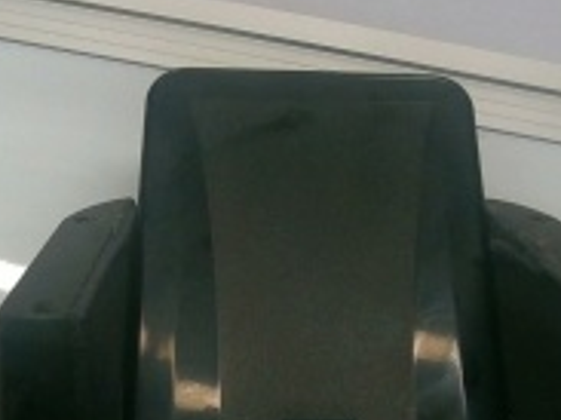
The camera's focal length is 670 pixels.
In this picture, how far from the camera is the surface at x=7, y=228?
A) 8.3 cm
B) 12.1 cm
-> B
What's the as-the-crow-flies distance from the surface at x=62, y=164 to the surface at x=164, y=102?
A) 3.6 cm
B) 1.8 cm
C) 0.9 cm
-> A
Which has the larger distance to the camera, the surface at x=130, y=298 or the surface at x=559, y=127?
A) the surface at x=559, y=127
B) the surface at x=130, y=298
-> A
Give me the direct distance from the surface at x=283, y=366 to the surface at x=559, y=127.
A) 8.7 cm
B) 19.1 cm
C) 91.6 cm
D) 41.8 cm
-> A
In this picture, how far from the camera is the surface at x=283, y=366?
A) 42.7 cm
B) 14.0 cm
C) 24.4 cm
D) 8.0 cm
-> D
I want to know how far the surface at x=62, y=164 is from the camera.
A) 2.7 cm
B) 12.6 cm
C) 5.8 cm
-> B
